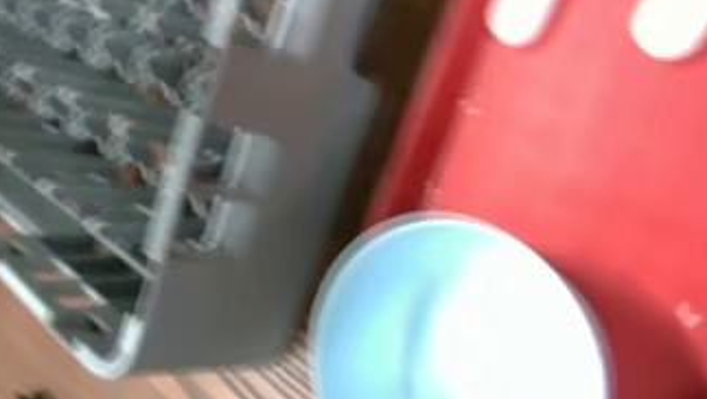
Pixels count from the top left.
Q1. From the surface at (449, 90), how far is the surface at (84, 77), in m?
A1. 0.275 m

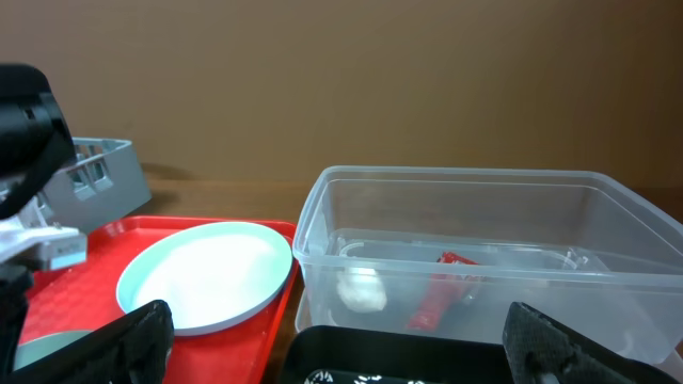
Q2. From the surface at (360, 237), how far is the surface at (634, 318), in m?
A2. 0.274 m

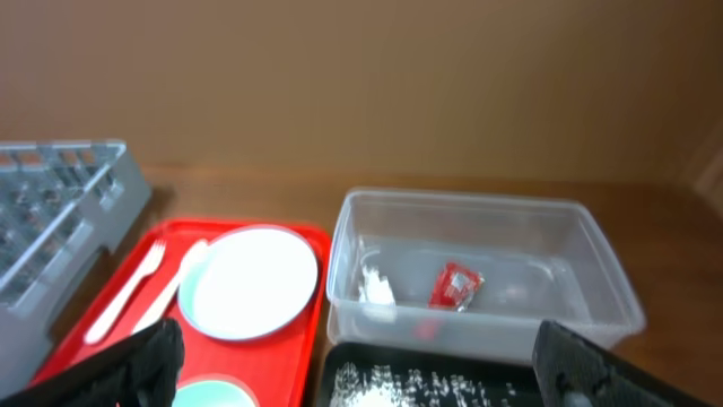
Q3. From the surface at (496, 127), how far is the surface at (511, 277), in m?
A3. 0.252 m

